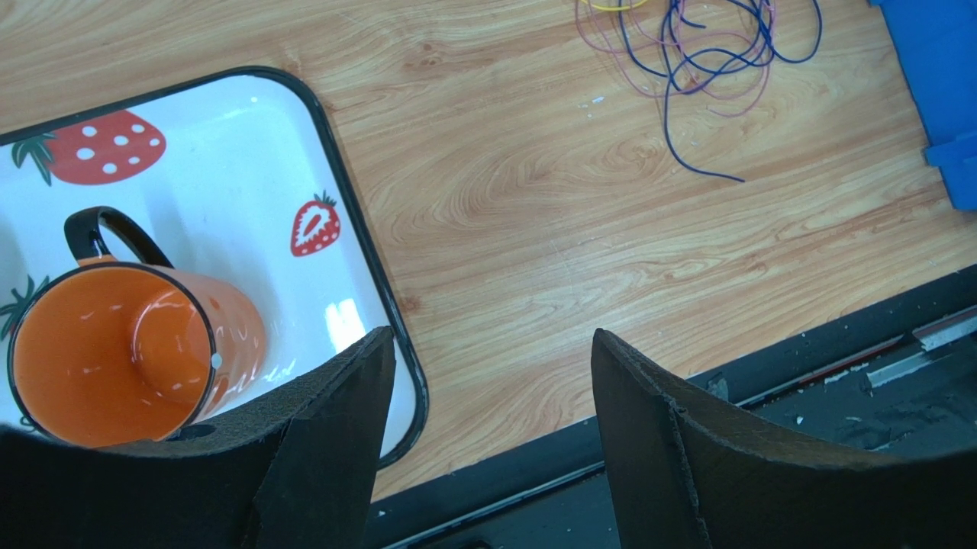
**Question:** Tell me how much farther the gripper must advance to line up with the orange mug seen at 114,354.
**Answer:** 6.3 cm ahead.

**Question:** Question for the scene: gripper goes 22 cm ahead in its facing direction — is the strawberry tray seen at 339,173 still beyond it?
**Answer:** no

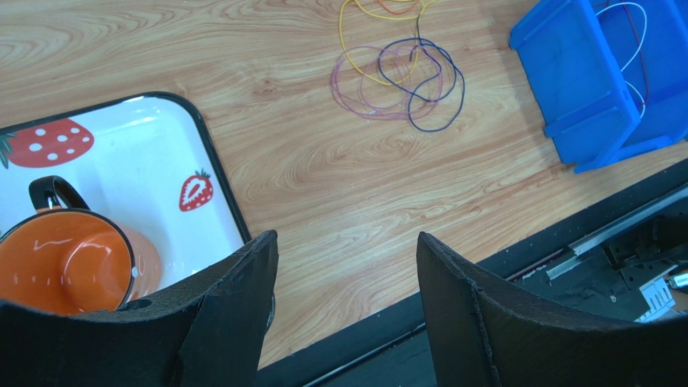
**Question:** Tell me how much farther the gripper must advance to line up with the strawberry-print tray seen at 162,161.
**Answer:** 16.3 cm ahead.

**Question:** Question for the scene: gripper goes 10 cm ahead in its facing direction — is the orange mug seen at 69,262 still beyond it?
**Answer:** no

